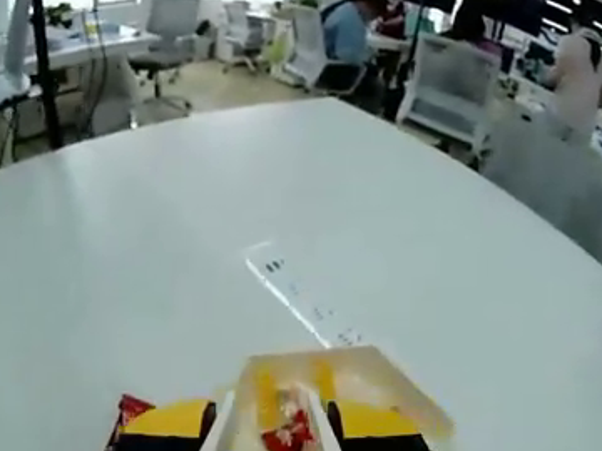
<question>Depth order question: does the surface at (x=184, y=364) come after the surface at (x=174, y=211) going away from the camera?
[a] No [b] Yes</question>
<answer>a</answer>
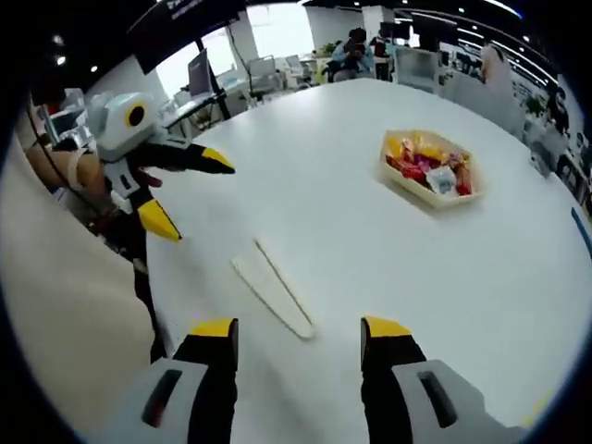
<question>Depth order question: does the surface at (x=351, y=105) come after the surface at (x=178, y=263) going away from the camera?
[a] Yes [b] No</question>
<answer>a</answer>
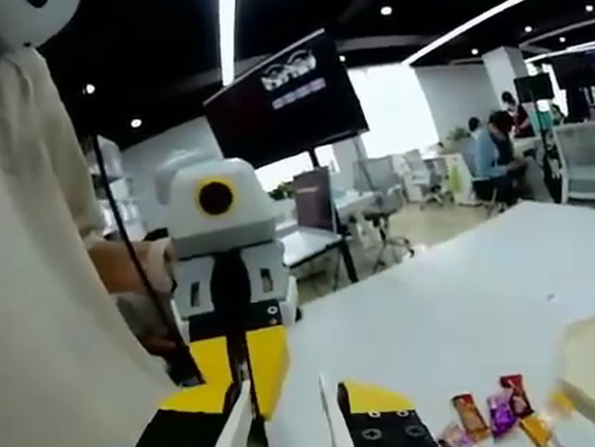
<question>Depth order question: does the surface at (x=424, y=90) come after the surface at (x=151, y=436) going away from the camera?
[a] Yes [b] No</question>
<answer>a</answer>
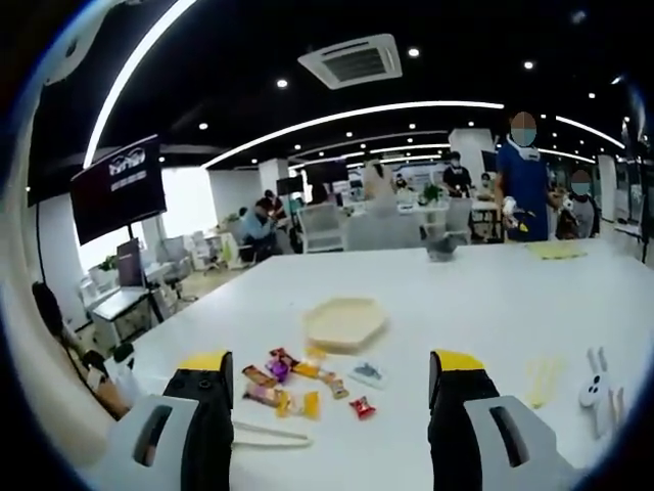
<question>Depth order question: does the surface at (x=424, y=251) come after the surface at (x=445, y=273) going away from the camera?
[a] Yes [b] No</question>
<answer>a</answer>
